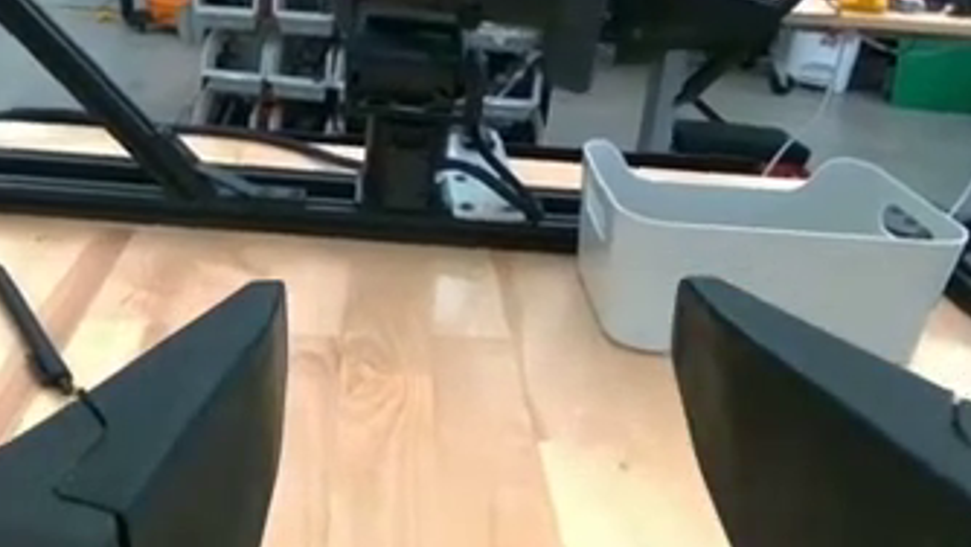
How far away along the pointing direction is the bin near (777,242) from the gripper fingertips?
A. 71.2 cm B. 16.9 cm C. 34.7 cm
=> C
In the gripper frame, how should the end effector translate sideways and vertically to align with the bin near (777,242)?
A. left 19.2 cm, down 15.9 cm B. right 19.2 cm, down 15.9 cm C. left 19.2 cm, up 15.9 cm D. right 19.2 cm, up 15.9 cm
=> B
